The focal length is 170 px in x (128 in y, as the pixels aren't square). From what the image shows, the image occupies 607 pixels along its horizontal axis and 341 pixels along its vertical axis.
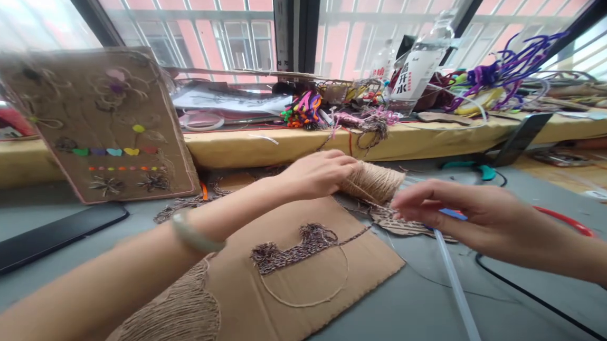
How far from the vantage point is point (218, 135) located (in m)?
0.32

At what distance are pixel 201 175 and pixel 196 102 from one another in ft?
0.72

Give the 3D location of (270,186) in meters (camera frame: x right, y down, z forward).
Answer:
(-0.037, 0.024, 0.178)

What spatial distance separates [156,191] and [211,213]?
24.3 centimetres

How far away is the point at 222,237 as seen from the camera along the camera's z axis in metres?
0.14

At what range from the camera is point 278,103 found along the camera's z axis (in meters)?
0.40

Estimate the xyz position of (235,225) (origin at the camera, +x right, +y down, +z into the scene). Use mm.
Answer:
(-65, 69, 148)

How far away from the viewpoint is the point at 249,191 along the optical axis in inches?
6.69

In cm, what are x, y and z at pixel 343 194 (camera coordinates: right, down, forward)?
(7.6, 6.3, 32.3)

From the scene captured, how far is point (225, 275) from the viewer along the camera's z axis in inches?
7.21

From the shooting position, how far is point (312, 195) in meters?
0.20

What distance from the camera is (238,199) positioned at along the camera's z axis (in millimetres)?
159

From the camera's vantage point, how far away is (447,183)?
131 mm

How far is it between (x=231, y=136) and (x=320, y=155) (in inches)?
7.47

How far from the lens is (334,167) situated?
0.717 ft

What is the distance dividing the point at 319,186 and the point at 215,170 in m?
0.30
